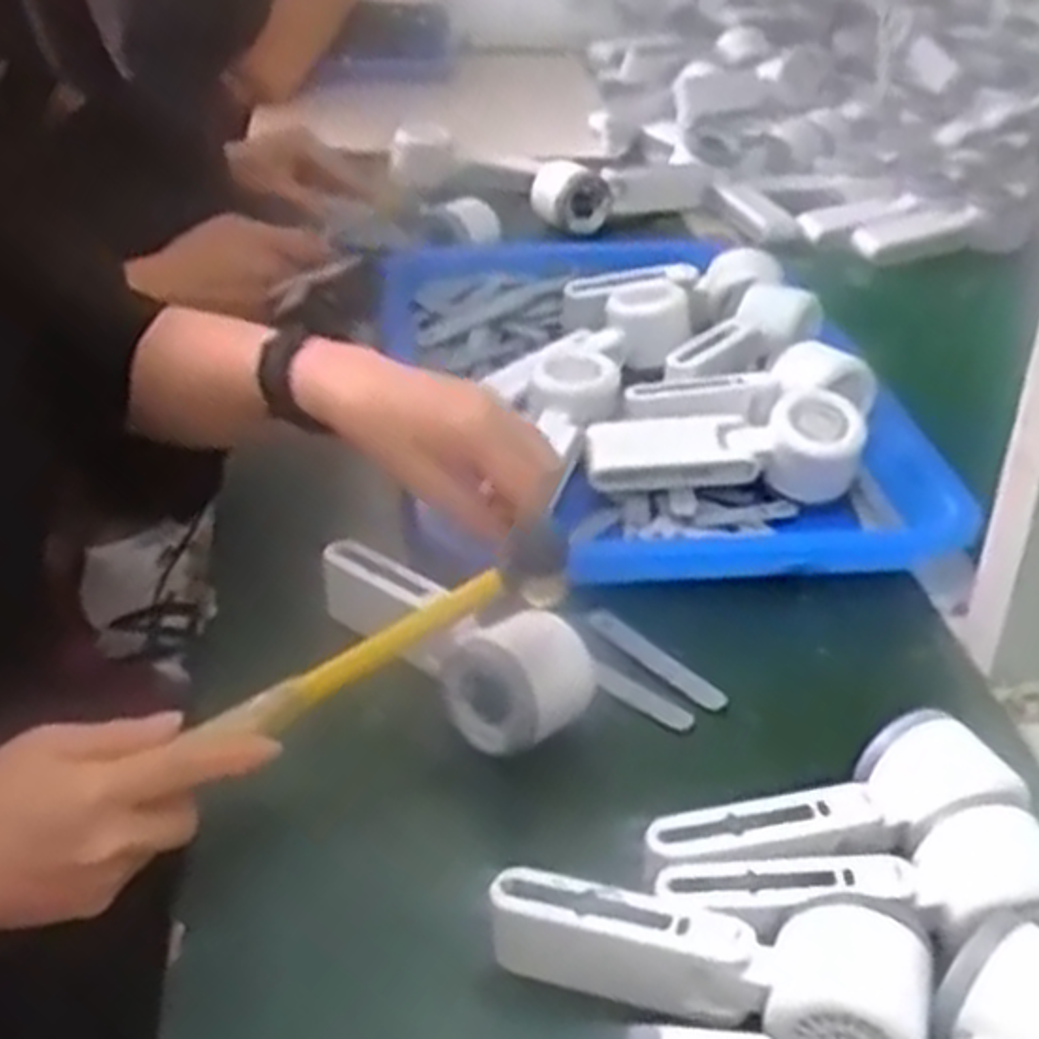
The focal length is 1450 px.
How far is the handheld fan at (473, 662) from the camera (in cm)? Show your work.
Edges: (324, 590), (597, 689)
Actual size ~ 14.7 cm
Size in the image = sqrt((597 - 324)**2 + (689 - 590)**2) = 290 px
Distance = focal length * actual size / size in the image = 1450 * 14.7 / 290 = 73.5 cm
